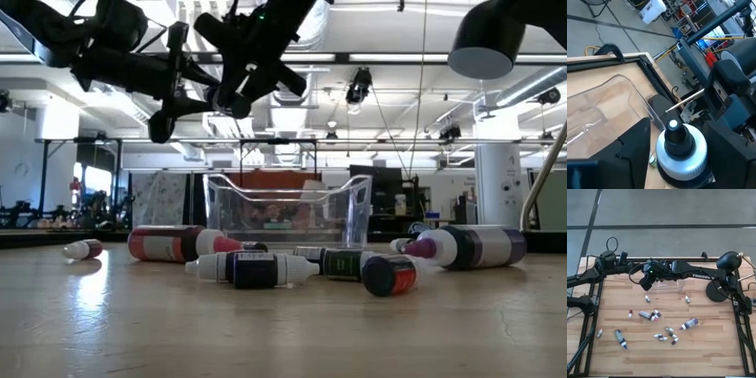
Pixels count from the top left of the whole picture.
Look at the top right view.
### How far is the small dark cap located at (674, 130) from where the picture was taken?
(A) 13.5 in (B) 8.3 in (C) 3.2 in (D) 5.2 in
C

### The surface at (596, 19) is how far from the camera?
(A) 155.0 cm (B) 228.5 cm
B

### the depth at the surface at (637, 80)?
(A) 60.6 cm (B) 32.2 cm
A

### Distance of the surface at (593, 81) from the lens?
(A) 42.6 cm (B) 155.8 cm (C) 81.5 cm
A

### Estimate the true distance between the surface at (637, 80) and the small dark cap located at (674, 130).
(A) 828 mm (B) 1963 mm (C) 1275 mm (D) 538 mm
D

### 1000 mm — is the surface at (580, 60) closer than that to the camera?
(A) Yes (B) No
A

